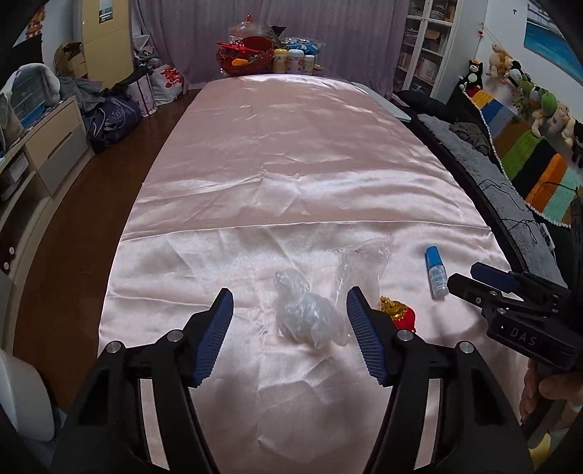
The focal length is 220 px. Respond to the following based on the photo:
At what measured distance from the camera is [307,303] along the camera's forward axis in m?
0.145

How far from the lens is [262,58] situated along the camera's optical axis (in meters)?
0.605

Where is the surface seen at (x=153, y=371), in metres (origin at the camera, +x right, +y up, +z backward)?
(-0.041, -0.040, -0.048)

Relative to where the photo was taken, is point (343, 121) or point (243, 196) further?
point (343, 121)

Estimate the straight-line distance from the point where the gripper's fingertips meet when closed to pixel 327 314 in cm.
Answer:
3.2

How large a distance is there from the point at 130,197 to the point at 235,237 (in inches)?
35.02

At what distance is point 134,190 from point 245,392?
3.304 ft

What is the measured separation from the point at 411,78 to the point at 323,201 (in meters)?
2.088

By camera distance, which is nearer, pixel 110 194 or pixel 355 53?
pixel 110 194

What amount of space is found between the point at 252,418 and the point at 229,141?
1.167 ft

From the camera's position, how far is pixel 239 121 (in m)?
0.373

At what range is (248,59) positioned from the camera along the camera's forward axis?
1.896 ft

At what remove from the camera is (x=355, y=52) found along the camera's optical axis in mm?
1507

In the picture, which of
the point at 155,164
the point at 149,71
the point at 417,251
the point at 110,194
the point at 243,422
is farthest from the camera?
the point at 149,71

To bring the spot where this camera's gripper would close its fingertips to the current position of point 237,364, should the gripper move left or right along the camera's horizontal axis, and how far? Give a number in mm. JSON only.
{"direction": "left", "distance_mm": 41}

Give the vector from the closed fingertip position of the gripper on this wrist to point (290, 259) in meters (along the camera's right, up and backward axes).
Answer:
(-0.001, 0.012, -0.074)

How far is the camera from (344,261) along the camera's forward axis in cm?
20.2

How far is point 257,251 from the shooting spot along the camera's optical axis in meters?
0.206

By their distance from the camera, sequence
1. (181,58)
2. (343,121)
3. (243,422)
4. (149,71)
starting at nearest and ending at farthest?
(243,422) → (343,121) → (149,71) → (181,58)

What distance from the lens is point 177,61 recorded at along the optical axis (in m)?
1.399

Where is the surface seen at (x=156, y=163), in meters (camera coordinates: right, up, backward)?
(-0.207, 0.109, -0.286)

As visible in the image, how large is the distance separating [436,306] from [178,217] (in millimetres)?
287

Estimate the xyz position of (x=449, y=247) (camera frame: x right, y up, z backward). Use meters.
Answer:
(0.197, -0.015, -0.231)

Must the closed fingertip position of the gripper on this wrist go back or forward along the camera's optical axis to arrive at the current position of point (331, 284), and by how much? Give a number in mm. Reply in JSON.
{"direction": "forward", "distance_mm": 63}

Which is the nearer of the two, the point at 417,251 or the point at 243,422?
the point at 243,422

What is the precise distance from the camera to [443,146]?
933mm

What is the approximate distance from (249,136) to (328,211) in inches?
7.71
